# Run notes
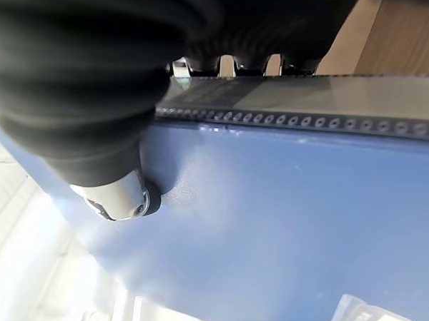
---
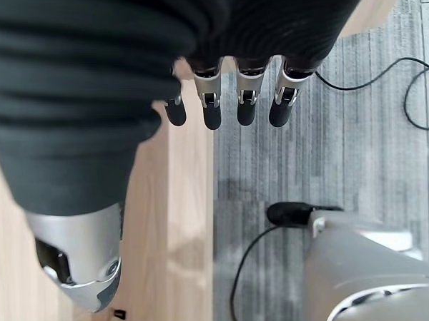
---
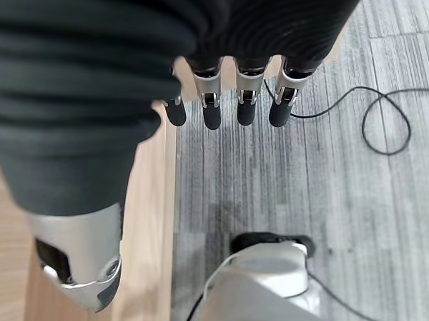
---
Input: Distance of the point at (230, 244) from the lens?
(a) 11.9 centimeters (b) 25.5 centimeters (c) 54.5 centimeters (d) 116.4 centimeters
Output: c
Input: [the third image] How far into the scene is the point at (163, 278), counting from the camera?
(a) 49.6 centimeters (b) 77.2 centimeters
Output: a
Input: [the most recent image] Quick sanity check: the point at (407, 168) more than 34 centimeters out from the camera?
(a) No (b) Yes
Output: b
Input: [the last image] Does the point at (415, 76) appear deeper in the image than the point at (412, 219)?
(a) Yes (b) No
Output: a
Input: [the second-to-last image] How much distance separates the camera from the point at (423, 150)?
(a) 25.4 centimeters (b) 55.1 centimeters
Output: b
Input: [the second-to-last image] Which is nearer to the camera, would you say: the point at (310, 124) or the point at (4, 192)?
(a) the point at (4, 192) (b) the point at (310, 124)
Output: a
